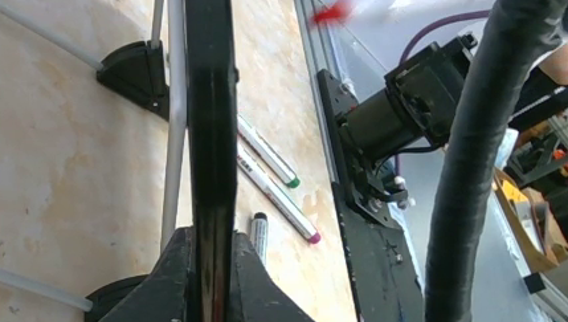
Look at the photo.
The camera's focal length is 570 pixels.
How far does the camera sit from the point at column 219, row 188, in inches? It's roughly 2.9 in from the lens.
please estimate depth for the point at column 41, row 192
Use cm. 25.0 cm, roughly.
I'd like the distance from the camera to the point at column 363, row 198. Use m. 0.552 m.
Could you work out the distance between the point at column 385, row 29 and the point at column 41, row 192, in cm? It's about 72.9 cm.
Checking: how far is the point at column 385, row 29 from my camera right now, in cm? 89.7 cm, roughly.
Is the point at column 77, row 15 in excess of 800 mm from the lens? No
